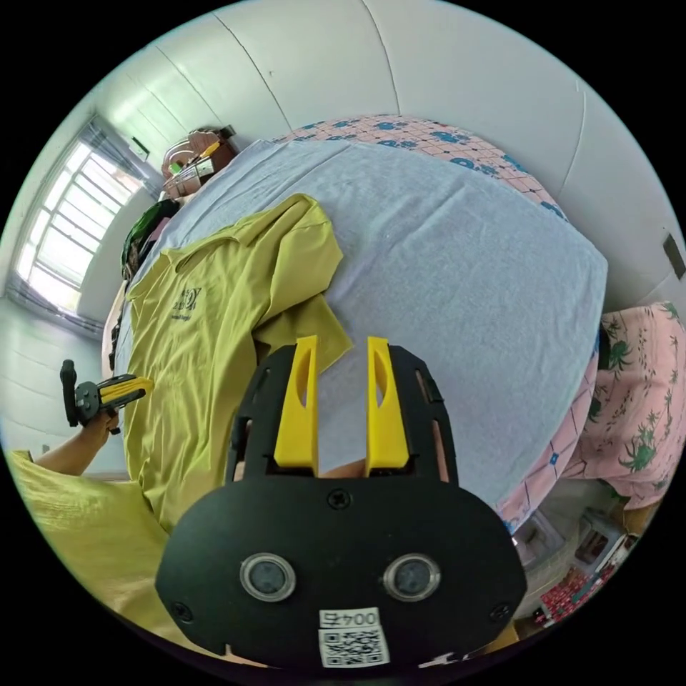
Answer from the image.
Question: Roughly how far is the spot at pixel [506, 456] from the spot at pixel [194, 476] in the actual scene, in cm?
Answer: roughly 39.5 cm

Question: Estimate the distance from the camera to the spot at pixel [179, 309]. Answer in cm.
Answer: roughly 34.5 cm

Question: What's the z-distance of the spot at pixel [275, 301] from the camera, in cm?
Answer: roughly 21.2 cm

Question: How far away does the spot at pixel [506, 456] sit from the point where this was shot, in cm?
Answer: roughly 14.6 cm

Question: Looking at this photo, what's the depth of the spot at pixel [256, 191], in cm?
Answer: roughly 38.6 cm

